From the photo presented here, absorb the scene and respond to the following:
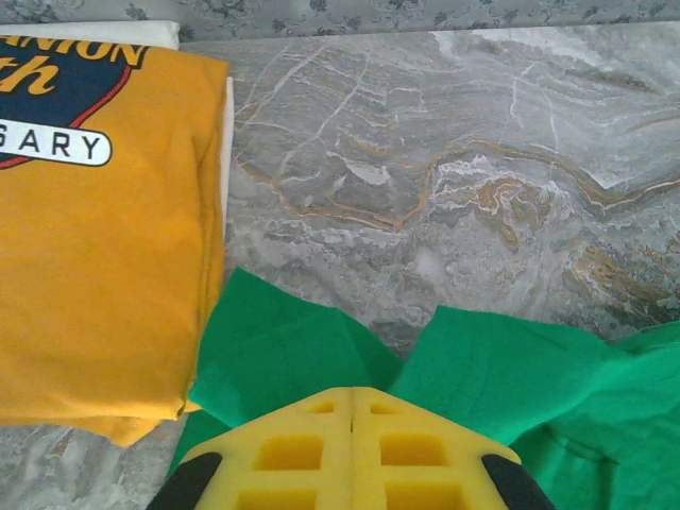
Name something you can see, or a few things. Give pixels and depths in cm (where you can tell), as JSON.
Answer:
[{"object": "folded yellow-orange t-shirt", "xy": [96, 266], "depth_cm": 20.8}, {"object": "green t-shirt", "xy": [287, 351]}]

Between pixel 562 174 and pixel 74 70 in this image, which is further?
pixel 562 174

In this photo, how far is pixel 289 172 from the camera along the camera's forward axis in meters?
0.264

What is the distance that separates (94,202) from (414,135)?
193 mm

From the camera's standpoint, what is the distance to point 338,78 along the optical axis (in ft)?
0.916

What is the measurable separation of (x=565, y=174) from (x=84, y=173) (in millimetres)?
290

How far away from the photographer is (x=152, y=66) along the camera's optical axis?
0.784 ft

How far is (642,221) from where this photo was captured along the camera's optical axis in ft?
0.899

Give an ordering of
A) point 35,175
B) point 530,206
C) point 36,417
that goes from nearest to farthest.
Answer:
1. point 36,417
2. point 35,175
3. point 530,206

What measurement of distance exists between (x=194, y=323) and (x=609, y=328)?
0.807 feet

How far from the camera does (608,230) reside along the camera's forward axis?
27.1 centimetres

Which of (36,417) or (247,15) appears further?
(247,15)

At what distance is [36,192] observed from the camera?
8.29 inches

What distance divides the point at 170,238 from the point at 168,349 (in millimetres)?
56

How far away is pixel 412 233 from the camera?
0.859ft

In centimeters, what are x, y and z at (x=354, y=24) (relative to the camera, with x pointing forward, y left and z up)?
(28.9, -0.6, 16.1)

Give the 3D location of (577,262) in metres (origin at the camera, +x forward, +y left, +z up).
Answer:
(0.266, -0.149, -0.005)

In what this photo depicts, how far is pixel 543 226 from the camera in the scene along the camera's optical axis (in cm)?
26.9
